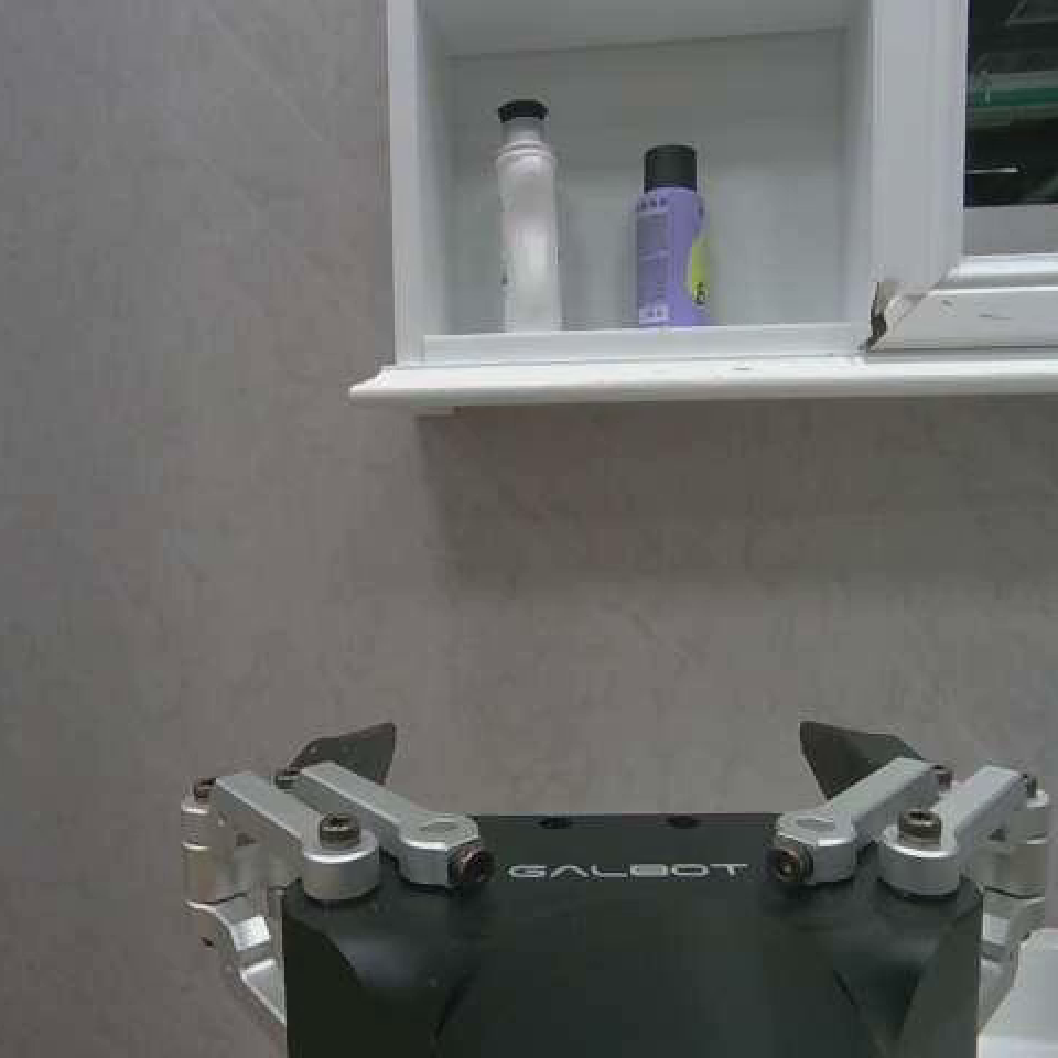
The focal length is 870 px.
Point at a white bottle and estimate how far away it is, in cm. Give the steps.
Pixel: (527, 217)
Edges: (501, 216), (556, 214)
Size in the image = sqrt((556 - 501)^2 + (216 - 214)^2) = 55 px
Physical size: about 3.5 cm
Depth = focal length * physical size / size in the image = 870 * 3.5 / 55 = 55.4 cm
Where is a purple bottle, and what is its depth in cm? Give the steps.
Pixel: (671, 234)
Edges: (635, 235), (702, 235)
Size in the image = 702 - 635 = 67 px
Physical size: about 4.2 cm
Depth = focal length * physical size / size in the image = 870 * 4.2 / 67 = 54.5 cm
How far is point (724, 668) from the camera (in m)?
0.622
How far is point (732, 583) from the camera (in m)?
0.615
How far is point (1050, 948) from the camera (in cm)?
58.5
